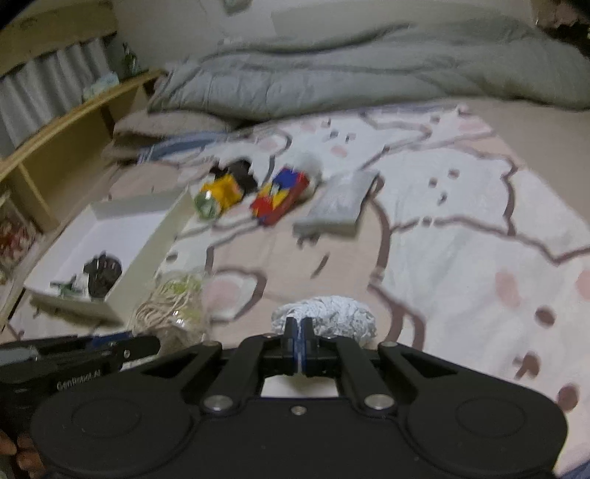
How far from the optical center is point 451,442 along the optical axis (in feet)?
0.128

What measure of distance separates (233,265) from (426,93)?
744mm

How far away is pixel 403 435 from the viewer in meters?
0.045

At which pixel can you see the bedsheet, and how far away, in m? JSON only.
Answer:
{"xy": [461, 228], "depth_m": 0.292}

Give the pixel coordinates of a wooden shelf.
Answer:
(70, 122)

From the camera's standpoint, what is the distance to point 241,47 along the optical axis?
2.725 feet

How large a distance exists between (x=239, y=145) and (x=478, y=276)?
0.602 meters

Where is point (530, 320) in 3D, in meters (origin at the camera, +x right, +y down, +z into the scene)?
(0.217, 0.060, 0.188)

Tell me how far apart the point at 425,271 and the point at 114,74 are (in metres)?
1.368

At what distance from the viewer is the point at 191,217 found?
0.468 m

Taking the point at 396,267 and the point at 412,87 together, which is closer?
the point at 396,267

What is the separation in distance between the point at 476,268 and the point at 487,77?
2.615 ft

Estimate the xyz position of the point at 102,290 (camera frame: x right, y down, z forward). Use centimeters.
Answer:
(-29.4, 5.1, 32.7)

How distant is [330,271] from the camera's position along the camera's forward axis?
0.986 ft

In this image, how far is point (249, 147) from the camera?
61.2 cm

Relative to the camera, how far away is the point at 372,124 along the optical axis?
0.548 meters

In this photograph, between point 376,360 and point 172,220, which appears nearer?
point 376,360

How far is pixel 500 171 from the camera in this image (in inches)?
13.67

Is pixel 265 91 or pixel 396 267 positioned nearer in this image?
pixel 396 267
